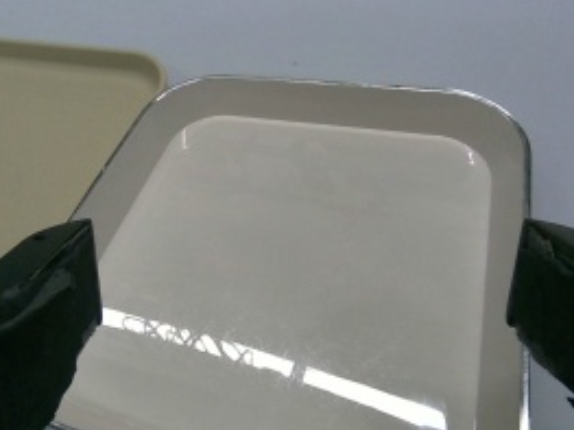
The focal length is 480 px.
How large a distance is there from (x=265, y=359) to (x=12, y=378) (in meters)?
0.096

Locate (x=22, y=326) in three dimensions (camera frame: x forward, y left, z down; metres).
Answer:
(0.065, 0.037, 0.016)

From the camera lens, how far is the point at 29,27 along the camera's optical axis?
305mm

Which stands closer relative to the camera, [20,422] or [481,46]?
[20,422]

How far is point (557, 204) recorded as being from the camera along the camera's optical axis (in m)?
0.174

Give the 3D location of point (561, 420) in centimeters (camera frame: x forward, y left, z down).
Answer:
(13.4, -7.6, 5.7)

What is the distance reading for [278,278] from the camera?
167 mm

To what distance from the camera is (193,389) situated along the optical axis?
146mm

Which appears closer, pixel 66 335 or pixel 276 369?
pixel 66 335

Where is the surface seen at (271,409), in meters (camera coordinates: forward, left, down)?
(0.141, 0.005, 0.058)

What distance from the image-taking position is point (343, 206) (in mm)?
183

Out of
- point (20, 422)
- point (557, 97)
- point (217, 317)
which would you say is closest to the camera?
point (20, 422)

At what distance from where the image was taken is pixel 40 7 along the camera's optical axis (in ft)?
1.048

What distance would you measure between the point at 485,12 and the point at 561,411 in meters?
0.195

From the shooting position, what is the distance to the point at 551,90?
0.208 m

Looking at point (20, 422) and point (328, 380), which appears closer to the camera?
point (20, 422)

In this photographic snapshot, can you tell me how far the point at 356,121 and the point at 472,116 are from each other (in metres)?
0.046

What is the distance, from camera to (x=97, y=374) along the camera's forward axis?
0.499 feet

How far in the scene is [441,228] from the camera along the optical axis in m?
0.172

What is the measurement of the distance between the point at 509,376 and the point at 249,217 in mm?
101

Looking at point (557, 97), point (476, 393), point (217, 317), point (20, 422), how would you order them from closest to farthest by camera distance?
point (20, 422)
point (476, 393)
point (217, 317)
point (557, 97)

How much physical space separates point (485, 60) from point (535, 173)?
7.0 cm

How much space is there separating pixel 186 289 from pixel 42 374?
0.098 m
